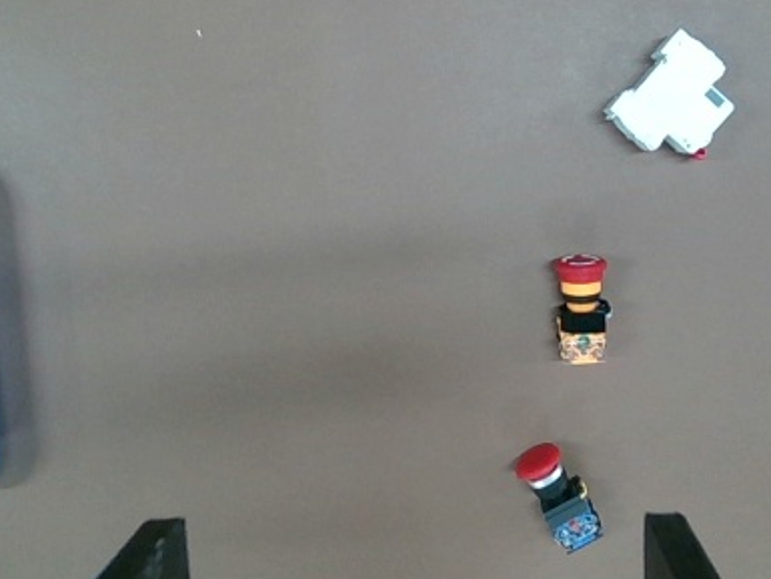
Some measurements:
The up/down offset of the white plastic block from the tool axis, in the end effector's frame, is 115mm up.
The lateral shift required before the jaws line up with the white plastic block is 159mm right.
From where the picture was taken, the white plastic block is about 541mm away.
